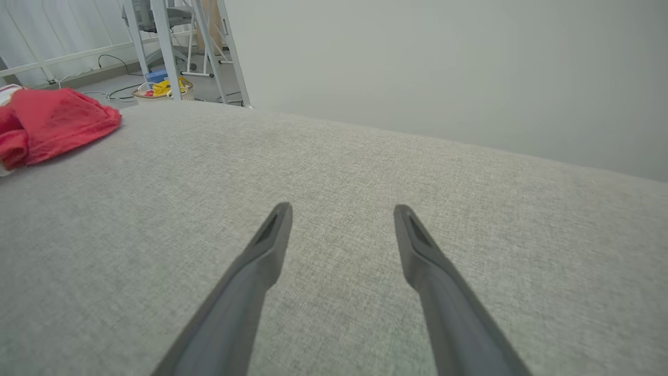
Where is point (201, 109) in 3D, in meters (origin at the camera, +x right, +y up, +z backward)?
(-0.197, 0.116, -0.378)

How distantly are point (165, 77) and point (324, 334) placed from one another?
177.7 cm

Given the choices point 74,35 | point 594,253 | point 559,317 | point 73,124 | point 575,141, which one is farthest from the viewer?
point 74,35

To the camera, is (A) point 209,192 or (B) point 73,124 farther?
(B) point 73,124

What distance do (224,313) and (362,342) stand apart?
0.067m

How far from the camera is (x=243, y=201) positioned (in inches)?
7.20

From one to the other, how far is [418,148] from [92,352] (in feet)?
0.858

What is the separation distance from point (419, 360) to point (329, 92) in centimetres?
53.8

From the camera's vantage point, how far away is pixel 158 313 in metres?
0.121

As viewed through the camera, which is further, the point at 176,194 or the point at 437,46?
the point at 437,46

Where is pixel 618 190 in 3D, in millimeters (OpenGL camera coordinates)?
(212, -3, -180)

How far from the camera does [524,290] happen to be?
4.66 inches

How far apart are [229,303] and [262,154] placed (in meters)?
0.190

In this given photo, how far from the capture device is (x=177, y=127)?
1.020 ft

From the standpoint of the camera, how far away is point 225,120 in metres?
0.326

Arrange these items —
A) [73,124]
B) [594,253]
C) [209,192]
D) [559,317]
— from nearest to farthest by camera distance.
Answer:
[559,317], [594,253], [209,192], [73,124]

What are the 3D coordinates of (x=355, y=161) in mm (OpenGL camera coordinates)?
(19, 23, -223)

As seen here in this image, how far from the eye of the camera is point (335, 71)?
0.524 metres

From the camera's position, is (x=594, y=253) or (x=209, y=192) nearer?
(x=594, y=253)

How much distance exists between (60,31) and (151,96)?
5.977ft

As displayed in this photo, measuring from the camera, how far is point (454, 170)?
205 millimetres

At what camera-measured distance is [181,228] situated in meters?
0.164

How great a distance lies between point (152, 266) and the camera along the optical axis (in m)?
0.142
